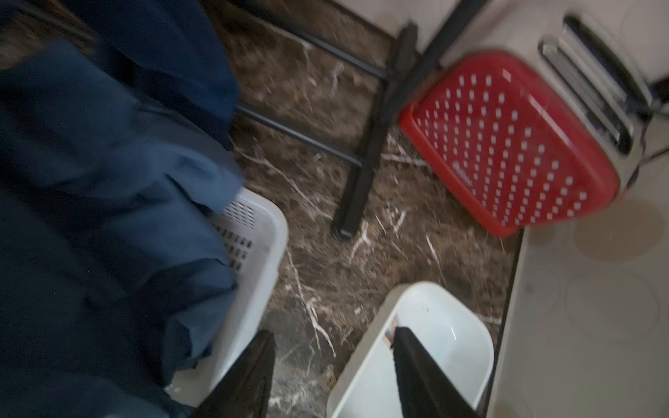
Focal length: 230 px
The distance from the camera to the tub @ (445, 326) is 382 millimetres.
Relative to my fingers, the tub @ (445, 326) is on my right.
